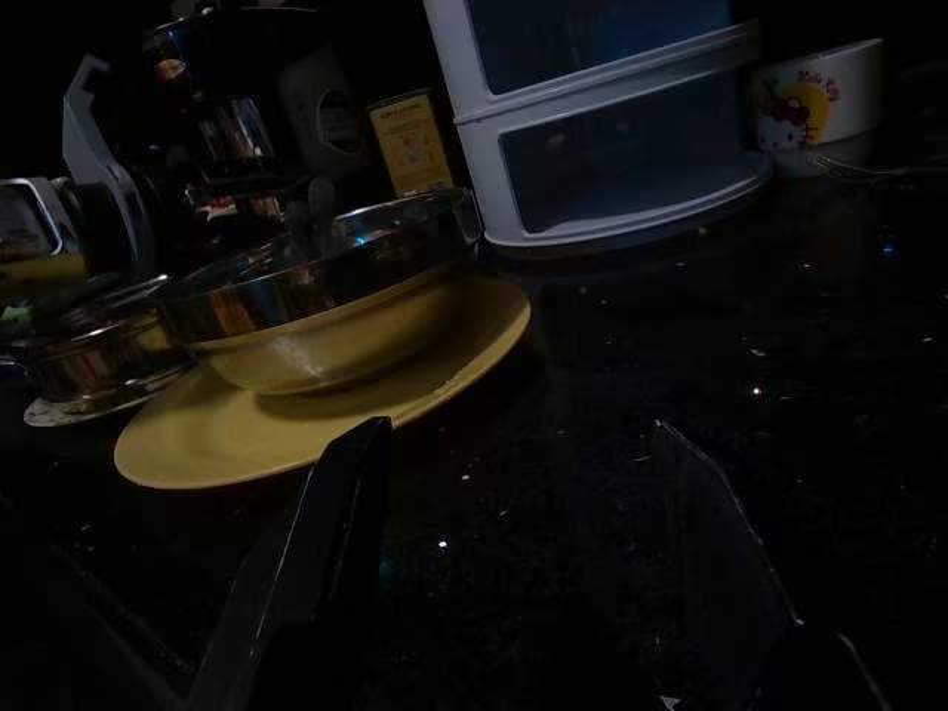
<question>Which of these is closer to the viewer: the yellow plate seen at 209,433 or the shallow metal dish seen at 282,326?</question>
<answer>That would be the shallow metal dish.</answer>
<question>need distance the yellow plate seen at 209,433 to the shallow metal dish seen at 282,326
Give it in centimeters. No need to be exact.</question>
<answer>Around 9 cm.</answer>
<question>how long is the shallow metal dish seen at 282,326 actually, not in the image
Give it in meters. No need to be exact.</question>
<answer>0.13 m, roughly.</answer>
